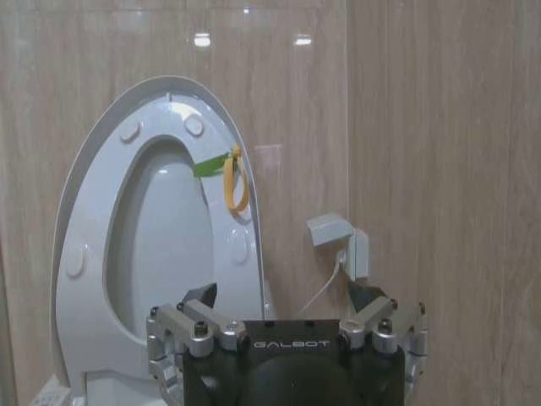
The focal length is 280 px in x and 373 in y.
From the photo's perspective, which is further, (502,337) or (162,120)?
(162,120)

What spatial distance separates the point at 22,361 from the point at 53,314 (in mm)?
471

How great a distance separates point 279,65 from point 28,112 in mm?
741

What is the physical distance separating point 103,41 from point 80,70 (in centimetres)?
9.3

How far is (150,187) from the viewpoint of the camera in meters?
0.572

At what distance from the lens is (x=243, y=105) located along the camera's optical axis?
2.750 ft

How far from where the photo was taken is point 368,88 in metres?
0.694

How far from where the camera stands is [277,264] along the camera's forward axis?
0.869m

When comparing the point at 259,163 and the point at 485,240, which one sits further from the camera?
the point at 259,163

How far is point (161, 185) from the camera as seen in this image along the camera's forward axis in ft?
1.888

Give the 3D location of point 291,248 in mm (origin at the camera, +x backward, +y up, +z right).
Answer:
(-870, -93, 54)

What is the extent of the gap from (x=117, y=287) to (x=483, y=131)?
636mm

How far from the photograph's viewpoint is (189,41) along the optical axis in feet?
2.657

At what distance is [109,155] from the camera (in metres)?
0.547

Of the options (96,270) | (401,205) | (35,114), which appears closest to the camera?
(96,270)

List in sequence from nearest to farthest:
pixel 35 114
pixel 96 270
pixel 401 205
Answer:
pixel 96 270, pixel 401 205, pixel 35 114

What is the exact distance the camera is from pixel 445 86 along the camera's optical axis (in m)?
0.417

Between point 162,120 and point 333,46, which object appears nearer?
point 162,120

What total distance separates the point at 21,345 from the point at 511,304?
1.126 metres

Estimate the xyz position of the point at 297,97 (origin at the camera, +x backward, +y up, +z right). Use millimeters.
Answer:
(-848, 261, 74)

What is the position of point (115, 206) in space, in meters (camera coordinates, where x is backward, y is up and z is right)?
(-0.526, 0.004, -0.310)

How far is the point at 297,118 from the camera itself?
853 millimetres

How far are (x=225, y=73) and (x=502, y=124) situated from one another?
699mm
